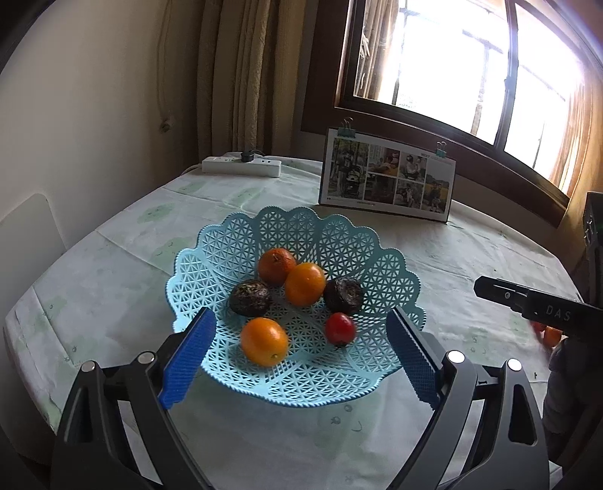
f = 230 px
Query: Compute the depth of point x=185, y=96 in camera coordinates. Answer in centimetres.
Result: Roughly 64.0 cm from the viewpoint.
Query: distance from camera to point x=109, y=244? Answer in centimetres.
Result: Roughly 25.8 cm.
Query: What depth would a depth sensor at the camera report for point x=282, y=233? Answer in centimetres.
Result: That's 27.2 cm.
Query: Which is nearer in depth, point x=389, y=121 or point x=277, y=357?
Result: Point x=277, y=357 is closer to the camera.
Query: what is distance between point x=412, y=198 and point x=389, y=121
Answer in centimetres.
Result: Close to 46.6 cm.
